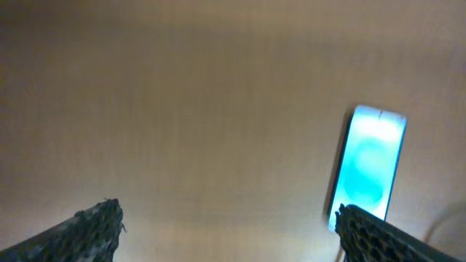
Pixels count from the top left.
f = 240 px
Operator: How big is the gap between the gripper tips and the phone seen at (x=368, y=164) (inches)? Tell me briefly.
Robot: approx 11.3 in
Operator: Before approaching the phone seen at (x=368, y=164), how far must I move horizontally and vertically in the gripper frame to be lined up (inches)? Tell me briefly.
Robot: Go 7.2 in to the right and 4.2 in down.
